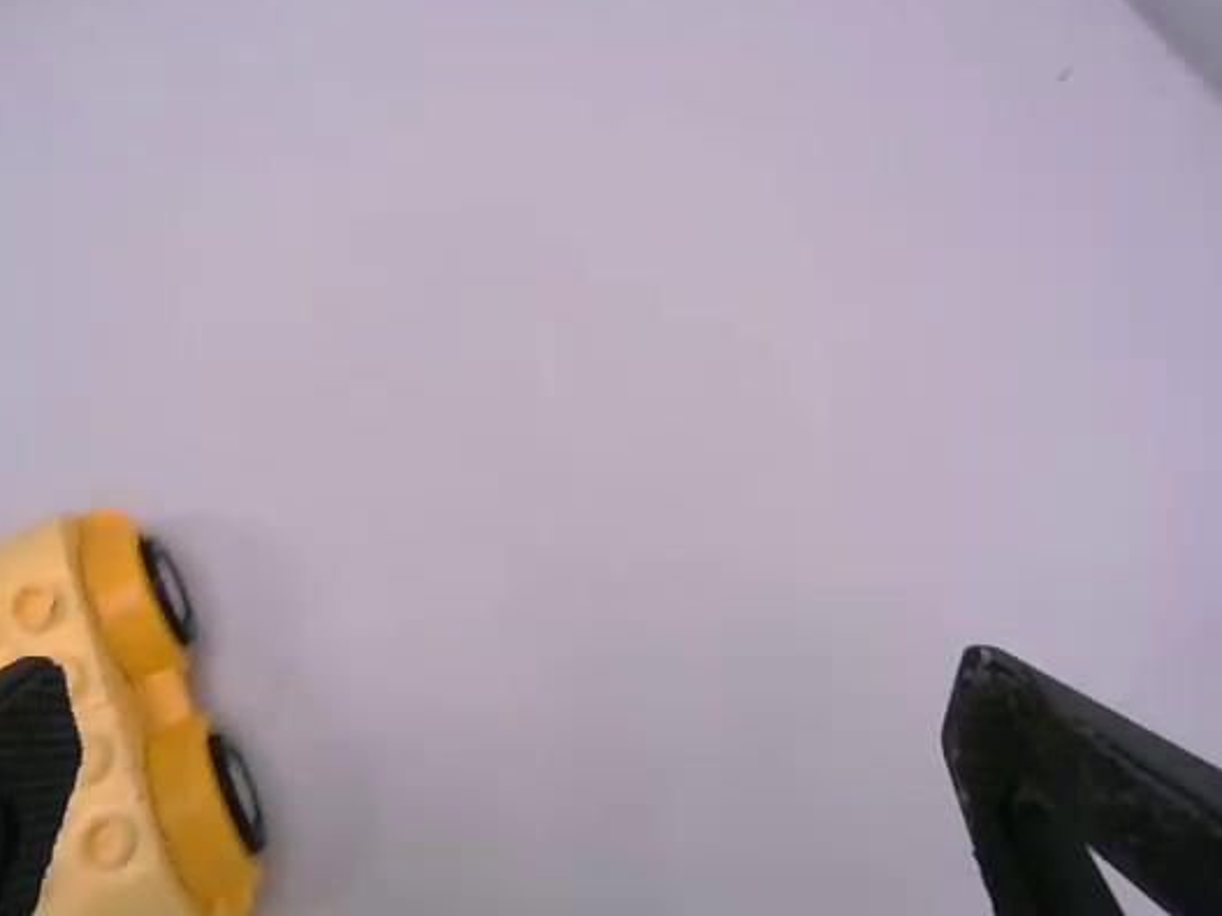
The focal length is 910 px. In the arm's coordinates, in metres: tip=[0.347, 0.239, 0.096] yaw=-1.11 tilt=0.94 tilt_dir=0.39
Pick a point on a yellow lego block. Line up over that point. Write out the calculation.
Yellow lego block: pixel (161, 833)
Where the gripper would land: (454, 779)
Gap right in the picture ≈ -0.057 m
Gap up in the picture ≈ -0.012 m
Picture right, in the arm's axes = (cos(yaw), sin(yaw)) = (cos(-1.11), sin(-1.11)) = (0.445, -0.896)
Picture up, in the arm's axes = (-sin(yaw), cos(yaw)) = (0.896, 0.445)
Move = gap right × picture right + gap up × picture up = -0.057 × (0.445, -0.896) + (-0.012) × (0.896, 0.445) = (-0.036, 0.046) m
Goal = tip + move = (0.347, 0.239) + (-0.036, 0.046) = (0.311, 0.285) m
Length of the move = √((-0.036)² + 0.046²) = 0.058 m
Lined up already (within 0.02 m)? 0.058 ≥ 0.02, so no
